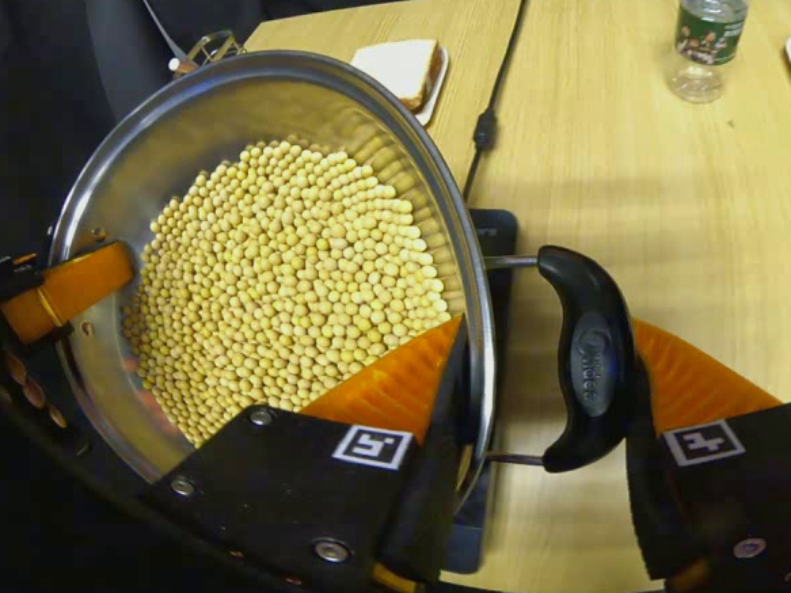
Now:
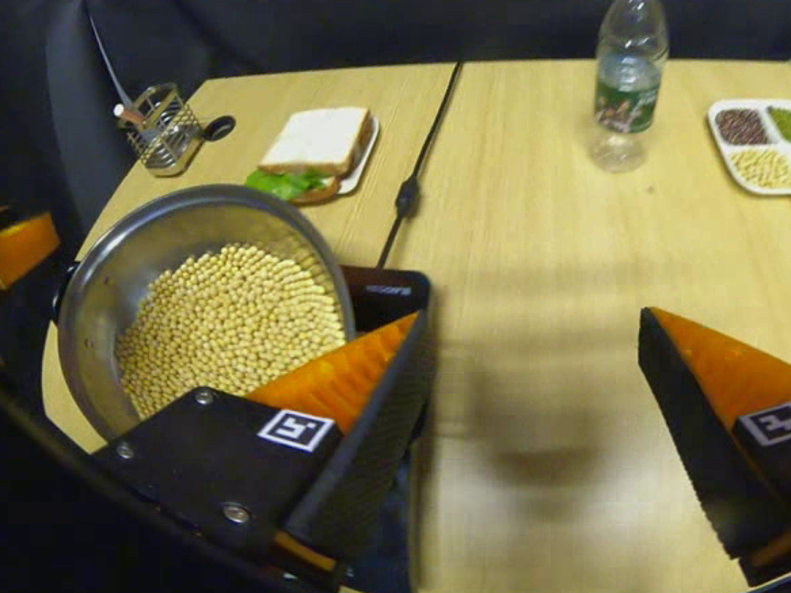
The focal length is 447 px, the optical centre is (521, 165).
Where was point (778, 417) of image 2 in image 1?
on the gripper
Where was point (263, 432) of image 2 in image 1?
on the gripper
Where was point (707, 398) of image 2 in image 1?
on the gripper
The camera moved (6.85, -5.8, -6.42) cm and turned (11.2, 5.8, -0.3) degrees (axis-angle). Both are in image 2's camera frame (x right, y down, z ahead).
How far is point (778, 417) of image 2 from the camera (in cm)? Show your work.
Match in image 1: it moves with the camera, so can't triangulate
Depth ≈ 6.4 cm
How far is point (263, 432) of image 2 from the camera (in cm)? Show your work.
Match in image 1: it moves with the camera, so can't triangulate
Depth ≈ 6.0 cm
